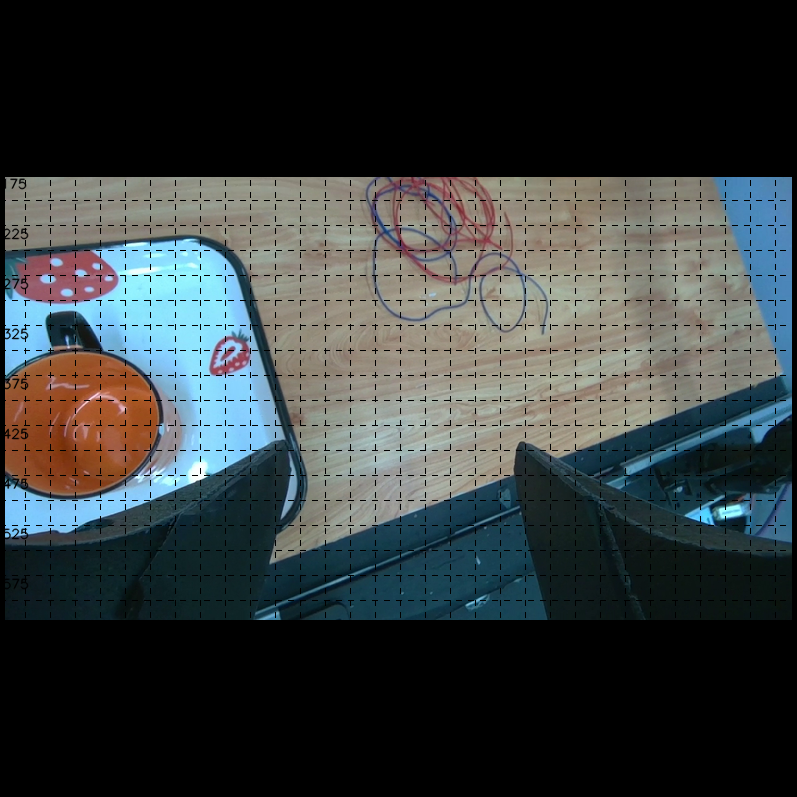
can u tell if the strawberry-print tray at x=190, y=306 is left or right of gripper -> left
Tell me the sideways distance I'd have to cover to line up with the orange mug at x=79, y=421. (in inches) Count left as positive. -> 9.5
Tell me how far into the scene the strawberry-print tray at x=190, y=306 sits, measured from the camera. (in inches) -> 13.5
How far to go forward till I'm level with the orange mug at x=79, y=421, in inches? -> 3.7
